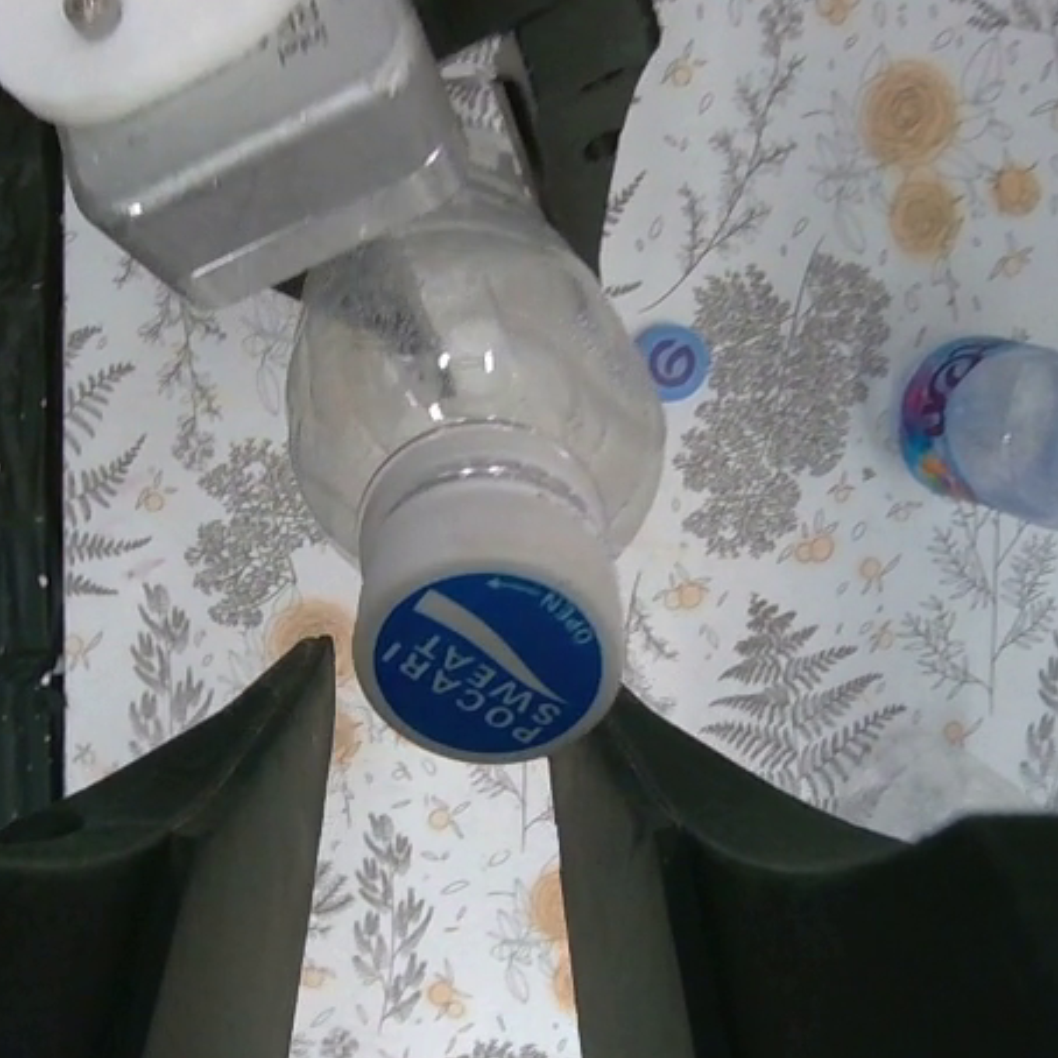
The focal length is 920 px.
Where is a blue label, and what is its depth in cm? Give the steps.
Position in the image: (485, 658)
Edges: (374, 664), (602, 664)
Size in pixels = 602 - 374 = 228 px
True size ~ 2.4 cm
Distance from the camera = focal length * true size / size in pixels = 920 * 2.4 / 228 = 9.7 cm
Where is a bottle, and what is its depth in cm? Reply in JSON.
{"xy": [1035, 434], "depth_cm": 28.5}
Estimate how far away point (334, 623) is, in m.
0.40
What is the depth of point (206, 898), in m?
0.07
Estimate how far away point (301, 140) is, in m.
0.09
